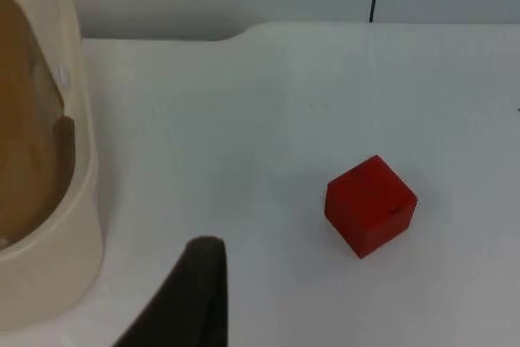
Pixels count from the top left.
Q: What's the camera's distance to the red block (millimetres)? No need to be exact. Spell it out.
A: five hundred eleven millimetres
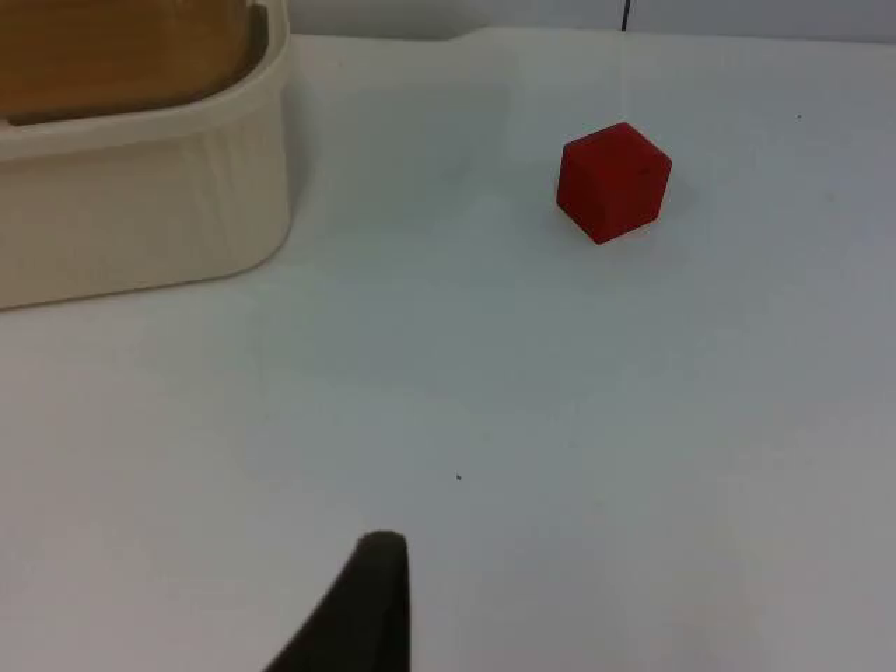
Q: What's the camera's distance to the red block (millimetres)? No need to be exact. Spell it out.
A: five hundred thirty-five millimetres
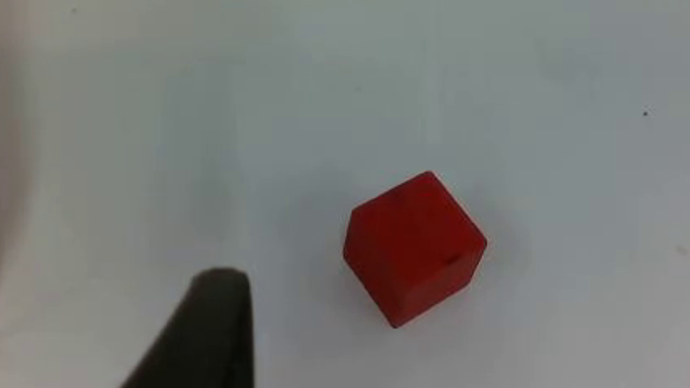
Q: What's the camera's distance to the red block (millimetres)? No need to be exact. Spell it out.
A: four hundred ninety-eight millimetres
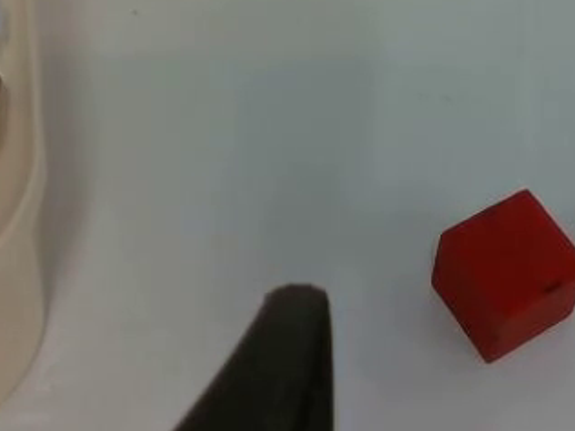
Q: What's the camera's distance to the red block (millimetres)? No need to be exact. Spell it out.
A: four hundred ninety-nine millimetres
